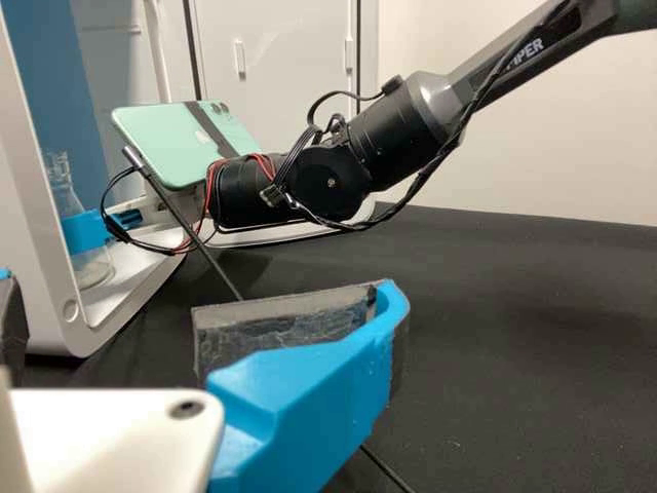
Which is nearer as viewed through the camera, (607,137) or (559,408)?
(559,408)

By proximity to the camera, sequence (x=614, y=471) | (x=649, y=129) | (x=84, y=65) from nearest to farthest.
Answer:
(x=614, y=471) → (x=84, y=65) → (x=649, y=129)

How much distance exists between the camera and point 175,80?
554 millimetres

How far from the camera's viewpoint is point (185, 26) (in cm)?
53.9

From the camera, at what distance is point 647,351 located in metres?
0.42

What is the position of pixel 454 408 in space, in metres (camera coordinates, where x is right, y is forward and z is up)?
(0.100, 0.360, -0.125)

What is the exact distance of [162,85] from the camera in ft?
1.80

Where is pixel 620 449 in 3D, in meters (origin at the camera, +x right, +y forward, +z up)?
(0.203, 0.322, -0.139)

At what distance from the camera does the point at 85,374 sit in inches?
15.96

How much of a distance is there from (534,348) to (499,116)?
0.41 metres

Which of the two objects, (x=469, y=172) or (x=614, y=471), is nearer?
(x=614, y=471)

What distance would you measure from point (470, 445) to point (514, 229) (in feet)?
1.43

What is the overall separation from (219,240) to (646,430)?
50.6cm

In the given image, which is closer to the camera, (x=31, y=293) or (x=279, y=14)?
(x=31, y=293)

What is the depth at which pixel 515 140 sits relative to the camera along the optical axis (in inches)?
28.05

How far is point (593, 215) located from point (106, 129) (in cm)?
70.4

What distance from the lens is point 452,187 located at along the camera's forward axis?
76.5 cm

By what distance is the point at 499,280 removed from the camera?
0.55 m

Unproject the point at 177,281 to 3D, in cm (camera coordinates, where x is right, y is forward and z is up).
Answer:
(-18.1, 56.0, -4.1)

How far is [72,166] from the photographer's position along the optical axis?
0.52m

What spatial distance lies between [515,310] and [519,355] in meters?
0.08

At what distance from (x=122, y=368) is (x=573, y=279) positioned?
0.49 m

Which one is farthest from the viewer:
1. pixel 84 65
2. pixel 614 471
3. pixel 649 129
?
pixel 649 129
